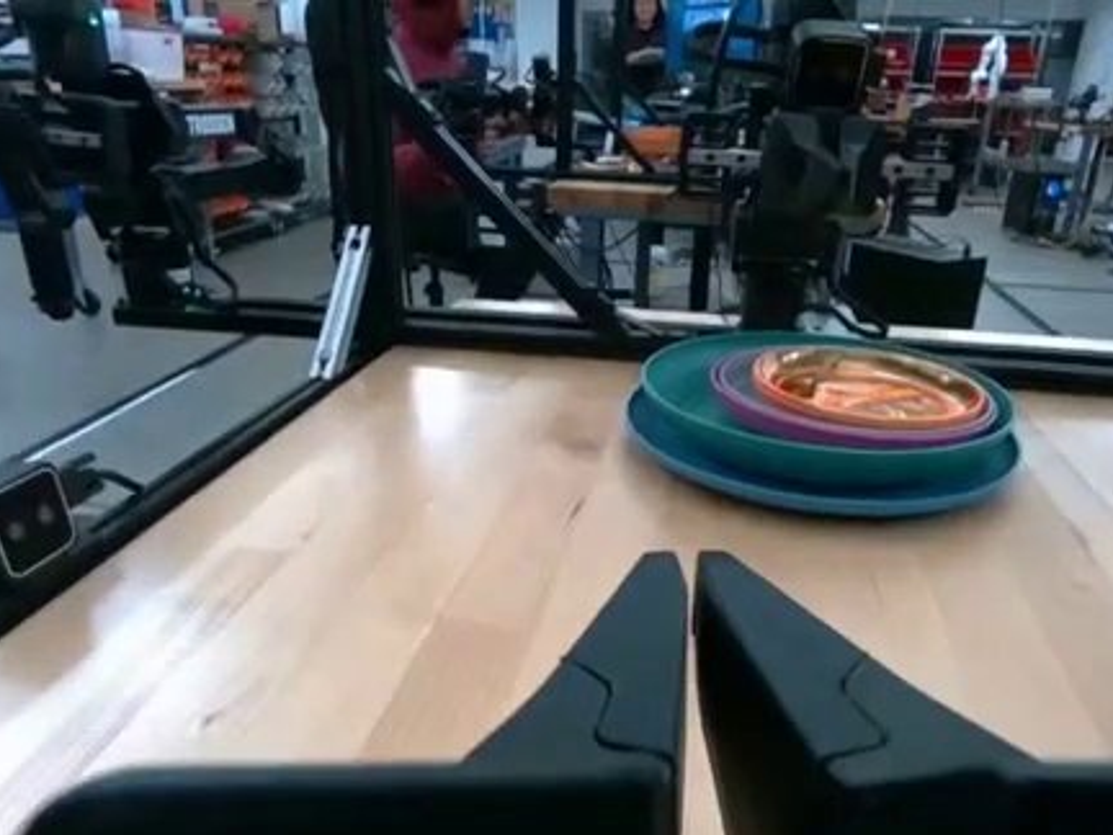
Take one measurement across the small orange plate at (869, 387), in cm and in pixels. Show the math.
Physical size ≈ 15.1 cm
Opposite edges: (755, 377), (988, 398)
Size in the image = sqrt((988 - 755)^2 + (398 - 377)^2) = 234 px
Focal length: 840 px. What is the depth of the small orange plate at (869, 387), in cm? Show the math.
Depth = focal length * physical size / size in the image = 840 * 15.1 / 234 = 54.2 cm
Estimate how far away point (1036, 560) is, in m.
0.442
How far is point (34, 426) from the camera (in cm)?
279.8
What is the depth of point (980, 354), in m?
0.752
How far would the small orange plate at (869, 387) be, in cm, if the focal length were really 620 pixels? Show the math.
Depth = focal length * physical size / size in the image = 620 * 15.1 / 234 = 40.0 cm
